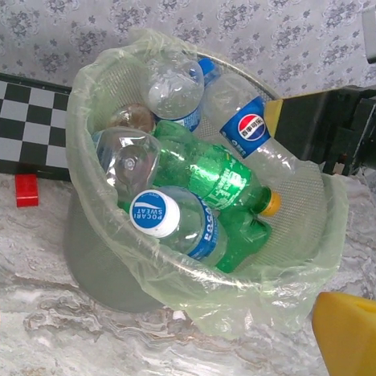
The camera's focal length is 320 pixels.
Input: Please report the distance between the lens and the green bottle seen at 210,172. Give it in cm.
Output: 30.2 cm.
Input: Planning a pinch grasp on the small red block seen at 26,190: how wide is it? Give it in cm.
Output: 3.3 cm.
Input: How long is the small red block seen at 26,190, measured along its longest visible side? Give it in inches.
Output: 2.1 in.
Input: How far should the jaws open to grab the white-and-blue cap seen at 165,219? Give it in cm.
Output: 3.6 cm.
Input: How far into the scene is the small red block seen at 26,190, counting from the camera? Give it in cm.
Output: 48.6 cm.
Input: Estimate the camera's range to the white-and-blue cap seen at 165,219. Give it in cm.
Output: 21.1 cm.
